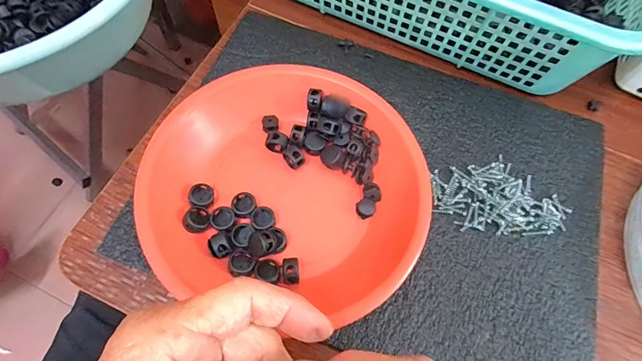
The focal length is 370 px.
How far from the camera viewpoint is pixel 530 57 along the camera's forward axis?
29.4cm

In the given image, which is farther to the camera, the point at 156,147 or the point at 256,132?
the point at 256,132

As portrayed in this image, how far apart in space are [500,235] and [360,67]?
18.2 cm

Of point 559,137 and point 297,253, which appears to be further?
point 559,137

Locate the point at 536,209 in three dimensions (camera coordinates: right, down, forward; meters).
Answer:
(0.162, 0.022, 0.279)

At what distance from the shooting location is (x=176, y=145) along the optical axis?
271mm

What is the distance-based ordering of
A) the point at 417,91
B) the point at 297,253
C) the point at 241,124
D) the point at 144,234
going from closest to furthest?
the point at 144,234 < the point at 297,253 < the point at 241,124 < the point at 417,91

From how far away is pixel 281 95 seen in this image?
0.967ft

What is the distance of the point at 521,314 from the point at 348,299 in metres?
0.12

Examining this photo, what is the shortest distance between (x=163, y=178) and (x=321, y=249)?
0.12m

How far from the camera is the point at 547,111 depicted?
33.0 centimetres

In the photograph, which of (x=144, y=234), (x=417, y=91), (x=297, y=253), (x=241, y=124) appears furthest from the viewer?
(x=417, y=91)

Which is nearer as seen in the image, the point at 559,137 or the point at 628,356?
the point at 628,356

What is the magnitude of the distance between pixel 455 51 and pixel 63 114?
959mm

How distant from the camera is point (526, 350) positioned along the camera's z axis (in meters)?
0.25

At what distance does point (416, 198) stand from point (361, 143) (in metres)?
0.06

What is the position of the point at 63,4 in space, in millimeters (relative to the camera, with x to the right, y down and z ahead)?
(-241, -164, 348)

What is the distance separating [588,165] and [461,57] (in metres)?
0.14

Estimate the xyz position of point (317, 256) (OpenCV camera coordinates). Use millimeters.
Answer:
(-3, 54, 263)

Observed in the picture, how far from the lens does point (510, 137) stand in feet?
1.03

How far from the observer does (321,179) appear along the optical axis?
0.941ft

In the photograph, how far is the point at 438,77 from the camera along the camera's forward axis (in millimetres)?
338

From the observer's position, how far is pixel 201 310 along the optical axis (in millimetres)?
147
